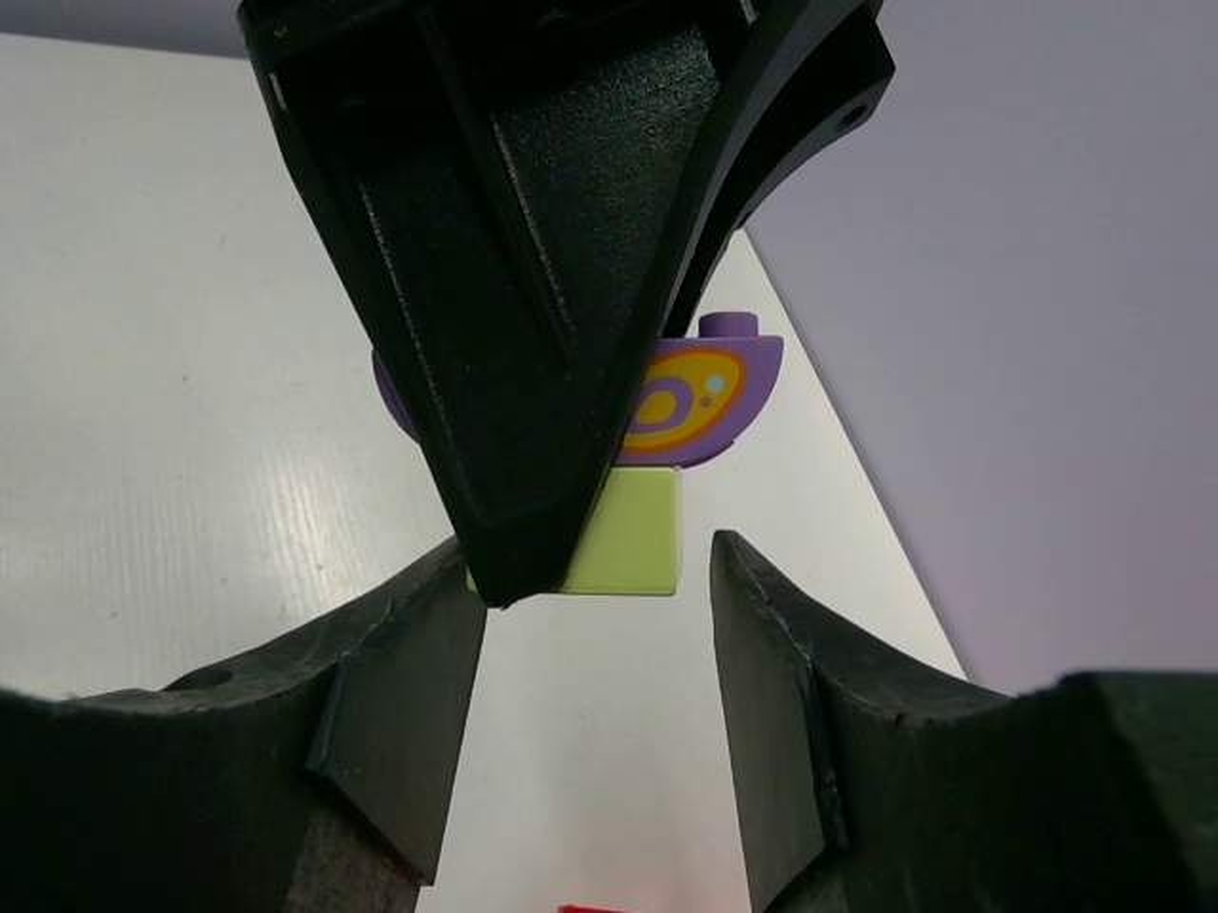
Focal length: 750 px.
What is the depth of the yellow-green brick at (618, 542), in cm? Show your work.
Real span ≈ 1.8 cm
Edge pixels: (618, 468), (618, 594)
Apparent span = 594 - 468 = 126 px
Depth = focal length × real span / apparent span = 750 × 1.8 / 126 = 10.7 cm
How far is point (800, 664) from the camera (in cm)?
8.1
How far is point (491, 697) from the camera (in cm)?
42.0
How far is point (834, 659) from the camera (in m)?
0.083
